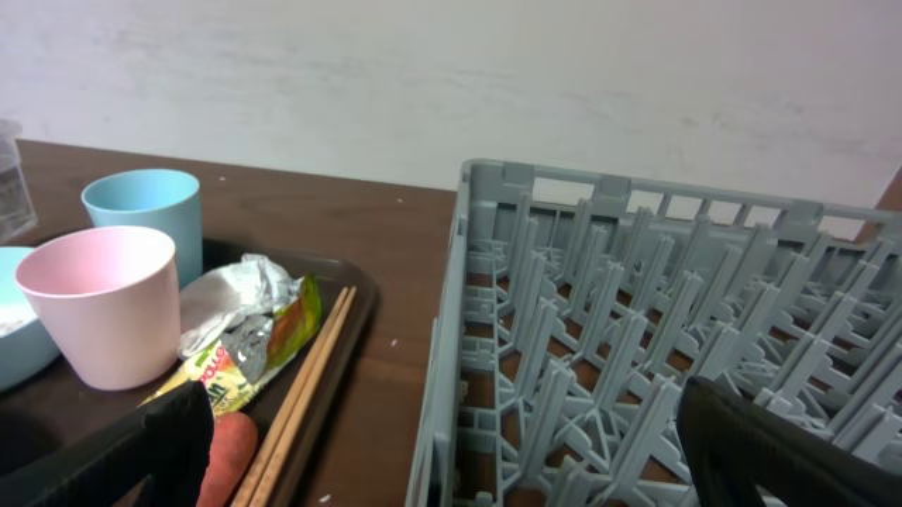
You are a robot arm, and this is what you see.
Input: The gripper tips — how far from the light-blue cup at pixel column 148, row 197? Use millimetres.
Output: 363 mm
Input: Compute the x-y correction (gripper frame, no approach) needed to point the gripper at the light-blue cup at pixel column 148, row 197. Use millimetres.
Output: Left: 238 mm, then down: 39 mm
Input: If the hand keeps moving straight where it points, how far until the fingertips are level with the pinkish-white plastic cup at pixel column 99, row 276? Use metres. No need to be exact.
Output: 0.18 m
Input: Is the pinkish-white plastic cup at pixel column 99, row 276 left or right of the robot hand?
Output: Left
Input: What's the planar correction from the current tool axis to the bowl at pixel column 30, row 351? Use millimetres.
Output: Left: 255 mm, then down: 99 mm
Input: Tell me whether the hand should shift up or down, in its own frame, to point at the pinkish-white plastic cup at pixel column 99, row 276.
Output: Down
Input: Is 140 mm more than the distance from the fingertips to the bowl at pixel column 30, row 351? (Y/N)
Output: N
